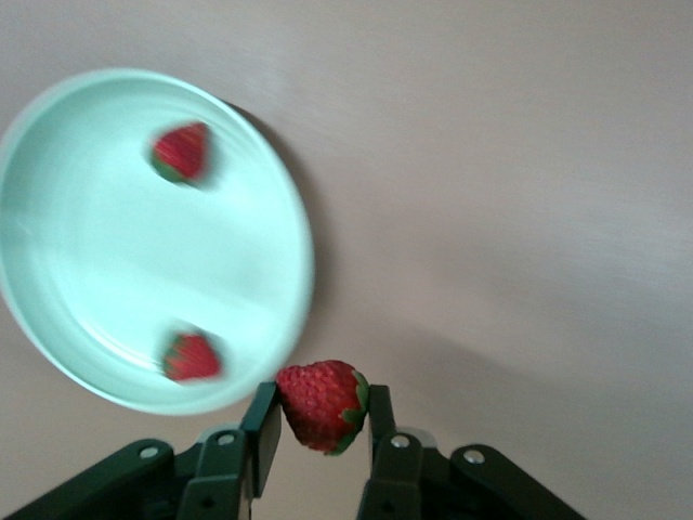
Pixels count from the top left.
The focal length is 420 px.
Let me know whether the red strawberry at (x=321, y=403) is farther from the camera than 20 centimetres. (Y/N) N.
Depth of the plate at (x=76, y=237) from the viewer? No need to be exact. 27 centimetres.
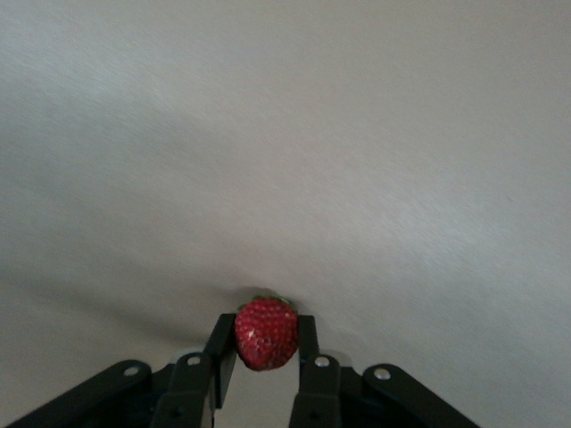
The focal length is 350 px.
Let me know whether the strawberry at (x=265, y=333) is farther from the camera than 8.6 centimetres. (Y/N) Y.
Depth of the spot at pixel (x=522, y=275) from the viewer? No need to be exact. 17 centimetres.
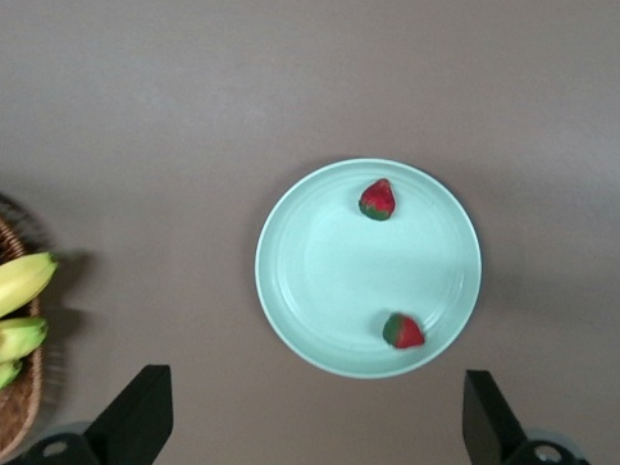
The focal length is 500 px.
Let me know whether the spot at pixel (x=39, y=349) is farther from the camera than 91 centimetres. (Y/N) N.
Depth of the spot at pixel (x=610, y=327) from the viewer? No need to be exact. 45 centimetres.
